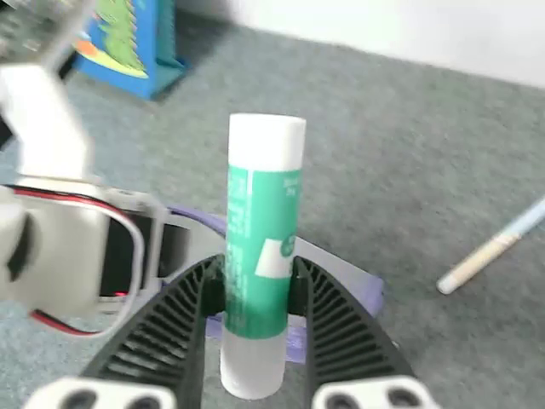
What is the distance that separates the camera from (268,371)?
0.130 meters

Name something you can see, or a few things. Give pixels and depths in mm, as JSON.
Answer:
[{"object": "blue box", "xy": [129, 43], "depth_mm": 512}, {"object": "glue stick", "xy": [261, 213], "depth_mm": 111}]

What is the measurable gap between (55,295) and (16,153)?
545mm

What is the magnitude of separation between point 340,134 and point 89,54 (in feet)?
1.277

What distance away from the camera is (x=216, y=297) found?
120 millimetres

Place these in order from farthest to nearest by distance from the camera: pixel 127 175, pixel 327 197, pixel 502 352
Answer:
pixel 127 175 → pixel 327 197 → pixel 502 352

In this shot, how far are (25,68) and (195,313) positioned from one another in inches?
4.46

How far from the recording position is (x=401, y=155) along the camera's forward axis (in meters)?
0.416

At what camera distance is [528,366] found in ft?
0.961

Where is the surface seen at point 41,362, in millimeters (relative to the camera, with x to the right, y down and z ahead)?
(-244, 161, 391)

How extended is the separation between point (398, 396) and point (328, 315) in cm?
2.9

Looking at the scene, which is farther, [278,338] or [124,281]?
[124,281]

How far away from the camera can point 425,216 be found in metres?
0.375

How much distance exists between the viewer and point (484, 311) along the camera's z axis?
1.050 feet

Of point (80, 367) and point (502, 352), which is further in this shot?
point (80, 367)

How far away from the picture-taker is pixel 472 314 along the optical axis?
32.1 cm

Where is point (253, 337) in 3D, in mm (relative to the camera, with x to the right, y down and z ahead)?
(-9, 43, 125)

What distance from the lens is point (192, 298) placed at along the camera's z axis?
10.7cm
